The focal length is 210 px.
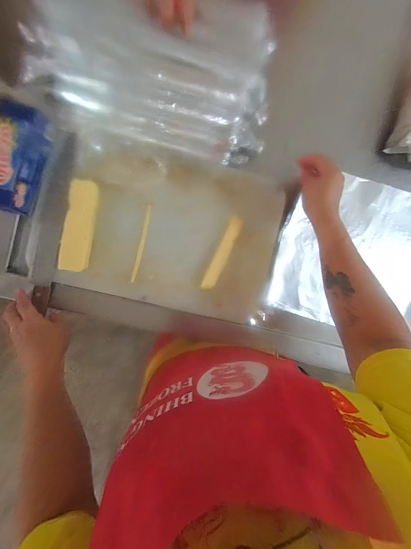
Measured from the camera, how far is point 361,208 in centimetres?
44.5

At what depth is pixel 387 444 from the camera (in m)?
0.168

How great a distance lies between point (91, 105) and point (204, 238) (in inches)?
12.02

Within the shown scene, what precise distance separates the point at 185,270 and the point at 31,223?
0.297 meters

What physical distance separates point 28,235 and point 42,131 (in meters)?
0.184

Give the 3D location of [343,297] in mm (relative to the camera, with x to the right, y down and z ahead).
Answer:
(212, 35, 325)

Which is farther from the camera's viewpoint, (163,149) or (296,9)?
(296,9)

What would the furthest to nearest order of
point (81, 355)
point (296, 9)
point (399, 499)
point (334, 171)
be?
point (296, 9), point (81, 355), point (334, 171), point (399, 499)

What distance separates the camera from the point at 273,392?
0.212 m

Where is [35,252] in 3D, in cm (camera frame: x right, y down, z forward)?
(-32.1, -4.0, 39.8)

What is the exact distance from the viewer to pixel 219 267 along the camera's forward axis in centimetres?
41.0

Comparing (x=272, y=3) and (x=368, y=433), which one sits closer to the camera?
(x=368, y=433)

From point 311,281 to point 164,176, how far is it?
0.369 meters

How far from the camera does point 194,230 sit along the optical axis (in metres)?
0.445

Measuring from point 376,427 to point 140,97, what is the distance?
1.778ft

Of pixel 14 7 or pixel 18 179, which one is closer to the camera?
pixel 18 179

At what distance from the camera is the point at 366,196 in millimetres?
444

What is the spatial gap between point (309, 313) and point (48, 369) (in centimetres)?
48.8

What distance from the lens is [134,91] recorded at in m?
0.364

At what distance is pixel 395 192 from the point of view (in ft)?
1.472

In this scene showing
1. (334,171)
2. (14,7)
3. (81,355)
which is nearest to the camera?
(334,171)

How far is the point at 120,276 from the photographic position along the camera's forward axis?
39.9cm

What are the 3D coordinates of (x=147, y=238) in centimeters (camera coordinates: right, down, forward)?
(-11.3, -7.0, 41.3)
